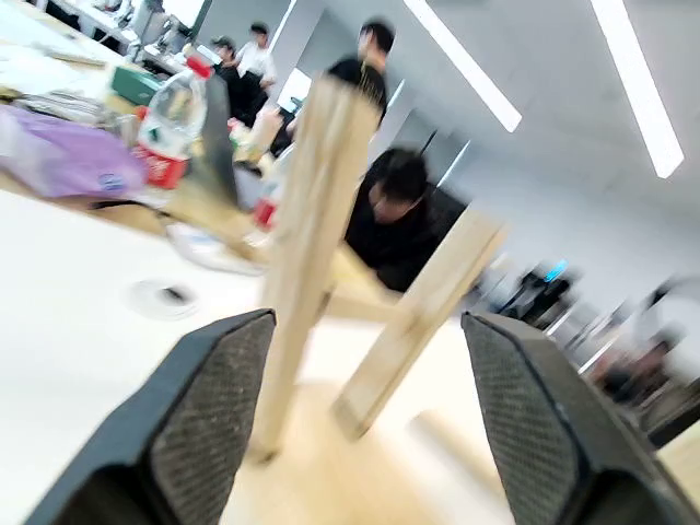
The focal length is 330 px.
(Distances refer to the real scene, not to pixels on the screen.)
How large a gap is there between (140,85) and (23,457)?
109.0cm

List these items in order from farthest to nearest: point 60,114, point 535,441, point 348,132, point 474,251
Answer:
point 60,114
point 474,251
point 348,132
point 535,441

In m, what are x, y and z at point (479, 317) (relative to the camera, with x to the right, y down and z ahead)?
(0.031, 0.007, 0.086)

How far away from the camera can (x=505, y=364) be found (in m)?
0.073

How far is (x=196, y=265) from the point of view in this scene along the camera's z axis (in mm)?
410

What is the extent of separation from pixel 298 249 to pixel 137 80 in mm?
1108

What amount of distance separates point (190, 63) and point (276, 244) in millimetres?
439

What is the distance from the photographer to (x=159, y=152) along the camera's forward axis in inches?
18.53

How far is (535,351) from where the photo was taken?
0.222ft

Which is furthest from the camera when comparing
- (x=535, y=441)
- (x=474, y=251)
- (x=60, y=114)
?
(x=60, y=114)

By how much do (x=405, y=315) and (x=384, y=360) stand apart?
43mm

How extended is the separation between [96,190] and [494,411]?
19.85 inches

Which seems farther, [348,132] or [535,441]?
[348,132]

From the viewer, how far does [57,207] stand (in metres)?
0.350

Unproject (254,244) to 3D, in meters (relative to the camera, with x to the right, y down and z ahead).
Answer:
(-0.196, -0.082, 0.605)

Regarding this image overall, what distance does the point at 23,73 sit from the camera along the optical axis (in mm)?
529

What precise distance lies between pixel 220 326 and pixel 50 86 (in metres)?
0.749

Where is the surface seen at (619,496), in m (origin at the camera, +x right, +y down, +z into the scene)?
(0.037, 0.029, 0.047)

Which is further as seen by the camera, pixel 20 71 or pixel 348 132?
pixel 20 71

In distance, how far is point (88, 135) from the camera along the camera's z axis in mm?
406

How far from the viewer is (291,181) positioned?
6.38 inches

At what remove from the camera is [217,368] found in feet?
0.219
